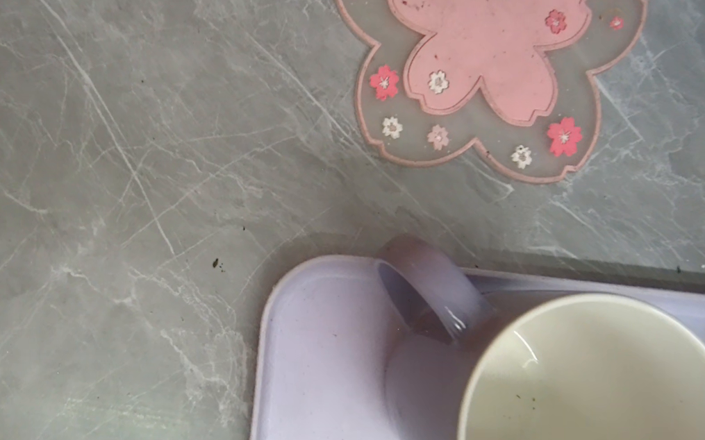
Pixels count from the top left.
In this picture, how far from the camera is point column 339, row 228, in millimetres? 237
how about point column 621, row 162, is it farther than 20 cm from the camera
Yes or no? yes
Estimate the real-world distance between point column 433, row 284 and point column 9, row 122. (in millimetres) 209
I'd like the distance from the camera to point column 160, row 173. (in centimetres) 22
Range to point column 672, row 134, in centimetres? 28
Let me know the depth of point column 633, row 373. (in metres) 0.19
